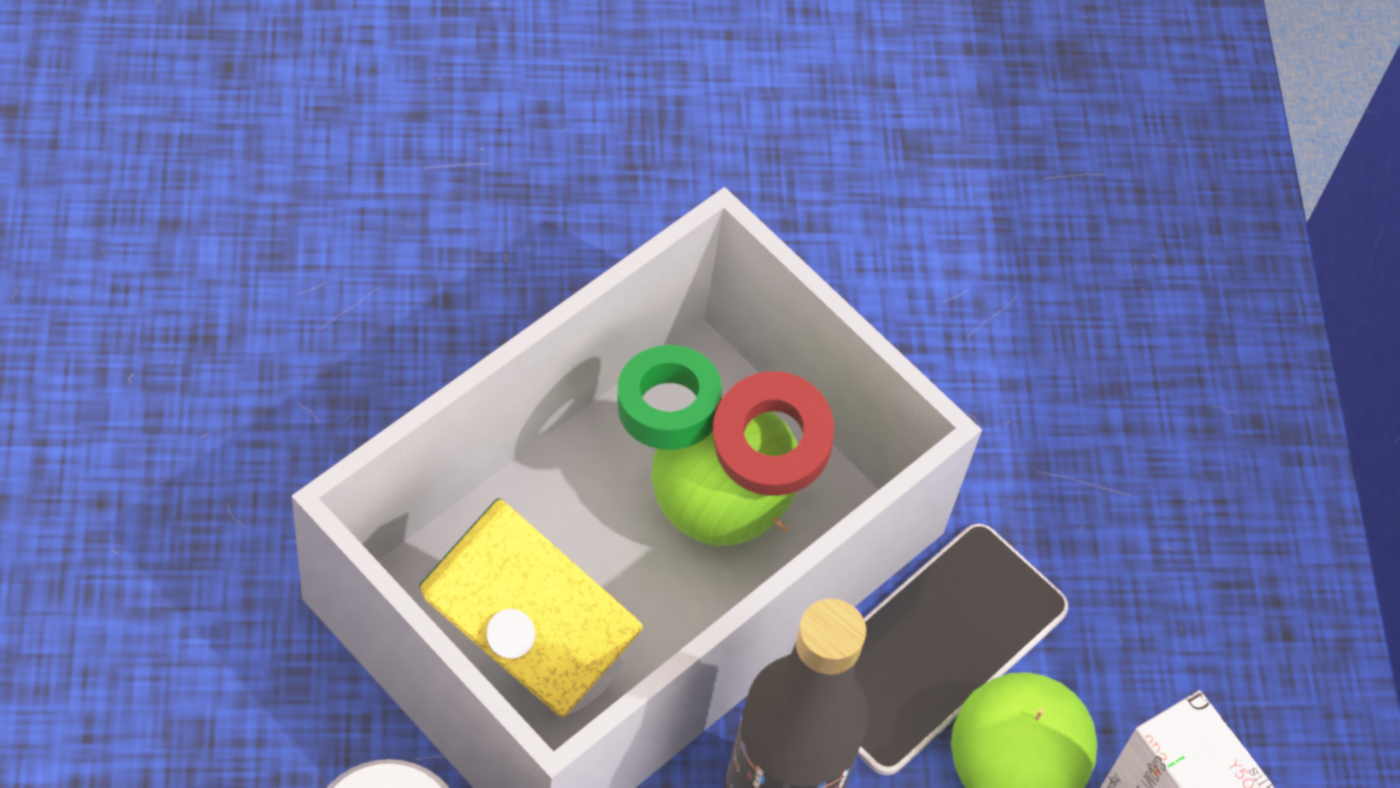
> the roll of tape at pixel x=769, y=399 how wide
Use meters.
approximately 0.06 m
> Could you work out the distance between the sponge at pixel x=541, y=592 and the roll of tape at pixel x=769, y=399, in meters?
approximately 0.16 m
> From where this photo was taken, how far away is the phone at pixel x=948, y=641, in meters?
approximately 1.42 m
